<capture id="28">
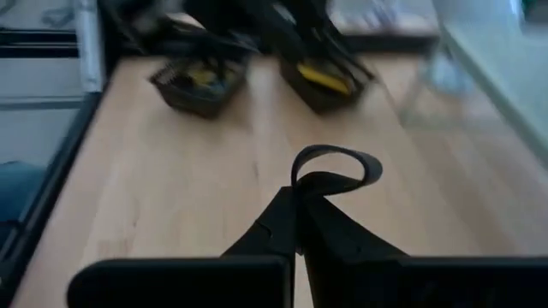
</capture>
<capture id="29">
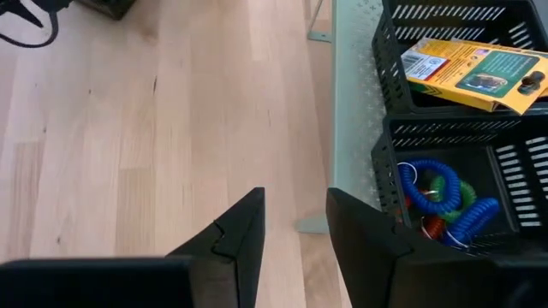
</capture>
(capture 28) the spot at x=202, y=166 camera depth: 36.3 cm
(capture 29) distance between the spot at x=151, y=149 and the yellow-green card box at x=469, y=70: 36.9 cm
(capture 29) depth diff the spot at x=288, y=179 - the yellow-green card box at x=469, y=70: 16.2 cm
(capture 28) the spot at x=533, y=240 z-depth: 32.2 cm
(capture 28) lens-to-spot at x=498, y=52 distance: 30.1 cm
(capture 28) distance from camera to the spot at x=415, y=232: 31.9 cm
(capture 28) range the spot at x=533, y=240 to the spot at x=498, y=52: 22.0 cm
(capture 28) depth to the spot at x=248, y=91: 47.8 cm
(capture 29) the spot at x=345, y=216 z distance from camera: 8.5 cm
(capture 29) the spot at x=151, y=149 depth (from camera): 38.0 cm
